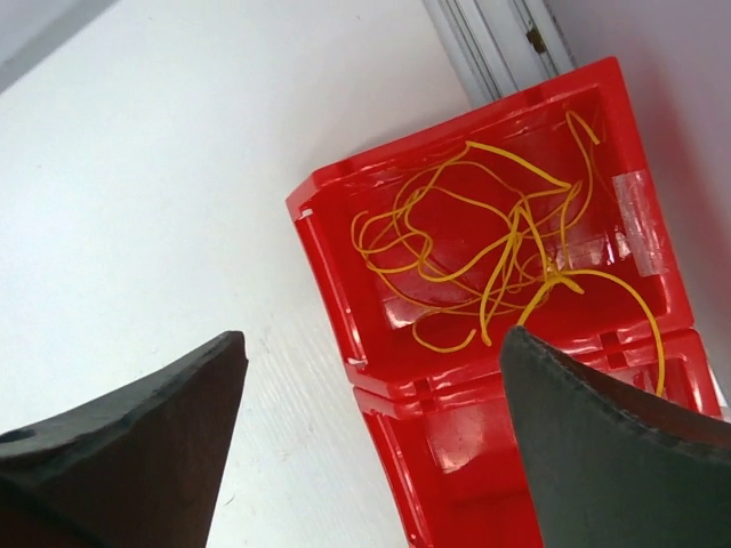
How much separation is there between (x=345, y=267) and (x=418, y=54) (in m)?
0.134

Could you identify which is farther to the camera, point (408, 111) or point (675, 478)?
point (408, 111)

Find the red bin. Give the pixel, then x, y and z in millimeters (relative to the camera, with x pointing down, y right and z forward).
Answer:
(441, 458), at (123, 51, 326)

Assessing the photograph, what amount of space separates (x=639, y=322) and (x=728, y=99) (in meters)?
0.094

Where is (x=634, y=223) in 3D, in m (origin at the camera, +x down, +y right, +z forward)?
(-0.021, 0.114, 0.205)

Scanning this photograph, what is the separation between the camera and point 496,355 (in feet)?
0.762

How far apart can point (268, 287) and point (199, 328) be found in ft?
0.219

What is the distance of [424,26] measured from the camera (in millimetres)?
290

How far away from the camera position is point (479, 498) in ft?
1.061

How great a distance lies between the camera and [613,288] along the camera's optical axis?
251mm

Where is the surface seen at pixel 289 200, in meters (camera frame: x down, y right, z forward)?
(-0.043, -0.044, 0.289)

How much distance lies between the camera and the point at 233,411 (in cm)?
13.5

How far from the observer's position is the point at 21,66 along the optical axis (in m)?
0.378

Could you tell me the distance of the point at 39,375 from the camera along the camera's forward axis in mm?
416

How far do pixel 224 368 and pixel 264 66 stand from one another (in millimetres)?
251

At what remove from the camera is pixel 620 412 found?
79 mm

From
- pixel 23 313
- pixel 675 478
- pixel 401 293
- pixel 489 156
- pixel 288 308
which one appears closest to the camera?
pixel 675 478

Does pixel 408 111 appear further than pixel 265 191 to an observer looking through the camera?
No
